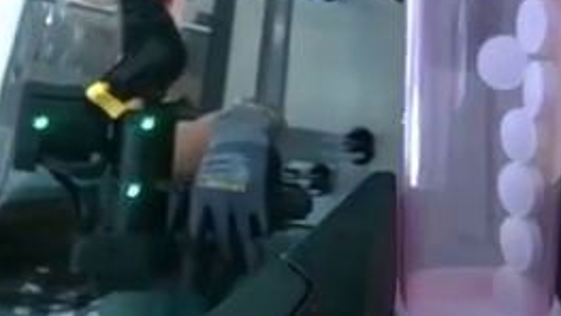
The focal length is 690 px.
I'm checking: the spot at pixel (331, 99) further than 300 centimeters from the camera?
Yep.
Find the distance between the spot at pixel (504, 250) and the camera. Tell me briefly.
Close to 8.5 centimeters.
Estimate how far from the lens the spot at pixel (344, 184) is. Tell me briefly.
Maybe 326.4 centimeters.
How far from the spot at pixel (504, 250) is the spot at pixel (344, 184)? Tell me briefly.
My estimate is 319.3 centimeters.
